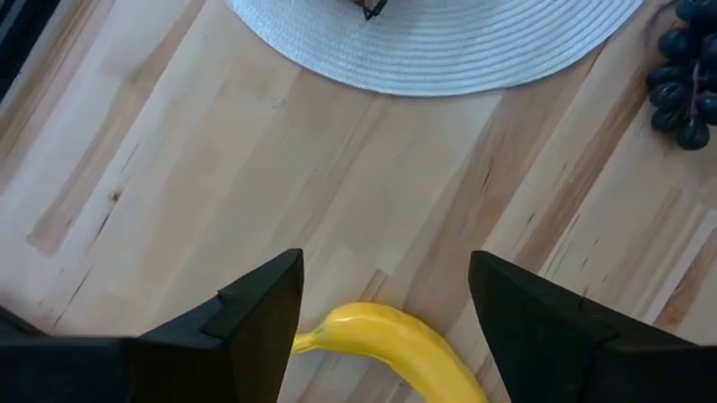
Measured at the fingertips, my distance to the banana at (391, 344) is 14.2 cm.
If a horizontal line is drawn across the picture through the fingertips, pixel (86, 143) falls above it.
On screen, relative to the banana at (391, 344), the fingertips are higher.
